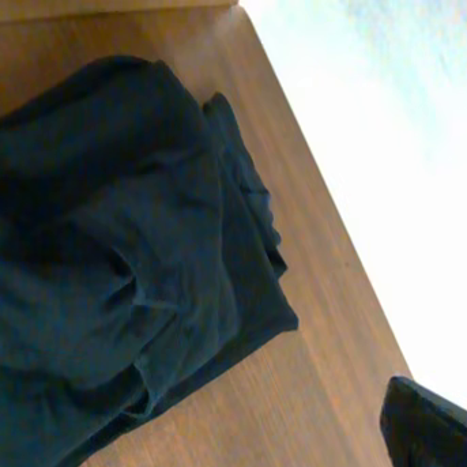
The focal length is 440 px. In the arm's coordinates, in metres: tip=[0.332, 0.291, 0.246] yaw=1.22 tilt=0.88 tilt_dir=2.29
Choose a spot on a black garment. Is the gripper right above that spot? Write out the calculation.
Black garment: pixel (48, 266)
Spot straight below the gripper: (5, 386)
Gap right in the picture ≈ 0.014 m
Gap up in the picture ≈ 0.070 m
Picture right, in the arm's axes = (cos(yaw), sin(yaw)) = (cos(1.22), sin(1.22)) = (0.344, 0.939)
Picture up, in the arm's axes = (-sin(yaw), cos(yaw)) = (-0.939, 0.344)
Move = gap right · picture right + gap up · picture up = 0.014 · (0.344, 0.939) + 0.070 · (-0.939, 0.344) = (-0.061, 0.037) m
Goal = tip + move = (0.332, 0.291) + (-0.061, 0.037) = (0.271, 0.328) m
Length of the move = √((-0.061)² + 0.037²) = 0.071 m
Lined up (within 0.02 m)? 0.071 ≥ 0.02, so no
